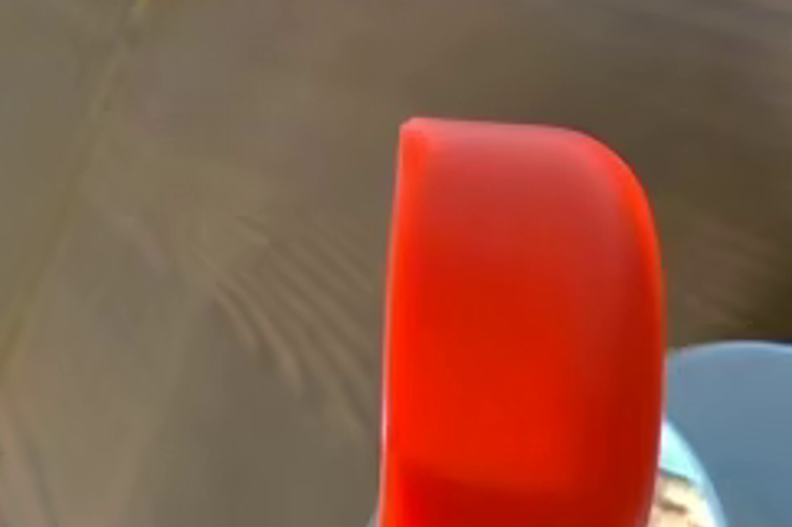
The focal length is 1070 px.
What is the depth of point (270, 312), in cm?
56.1
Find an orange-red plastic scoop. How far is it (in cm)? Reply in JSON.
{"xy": [522, 387], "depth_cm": 9.8}
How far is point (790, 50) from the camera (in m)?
0.33
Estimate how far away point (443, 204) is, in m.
0.10
